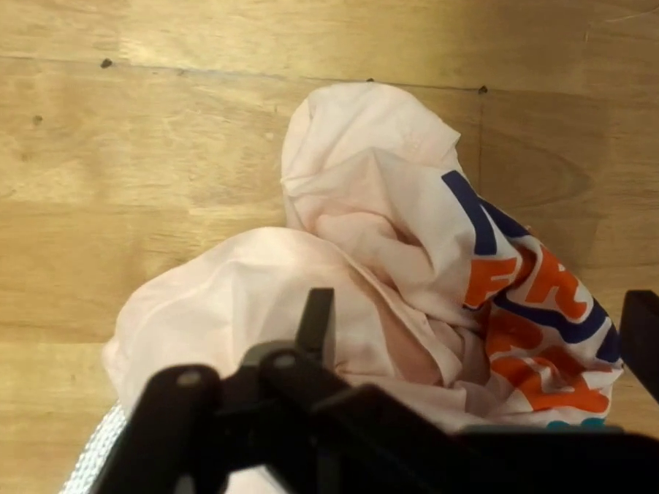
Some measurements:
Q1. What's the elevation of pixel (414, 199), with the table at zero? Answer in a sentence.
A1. Relative to the table, the height of pixel (414, 199) is 0.066 m.

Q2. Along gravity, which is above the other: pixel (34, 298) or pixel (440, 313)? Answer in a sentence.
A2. The one that's higher is pixel (440, 313).

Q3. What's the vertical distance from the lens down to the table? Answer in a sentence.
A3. The lens's height over the table is 0.312 m.

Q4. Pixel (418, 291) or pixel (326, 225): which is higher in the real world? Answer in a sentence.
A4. The one that's higher is pixel (418, 291).

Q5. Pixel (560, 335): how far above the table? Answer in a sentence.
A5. Relative to the table, the height of pixel (560, 335) is 0.078 m.

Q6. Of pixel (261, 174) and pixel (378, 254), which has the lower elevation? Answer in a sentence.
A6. Of pixel (261, 174) and pixel (378, 254), pixel (261, 174) is lower.

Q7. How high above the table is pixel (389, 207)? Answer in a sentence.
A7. Relative to the table, the height of pixel (389, 207) is 0.050 m.

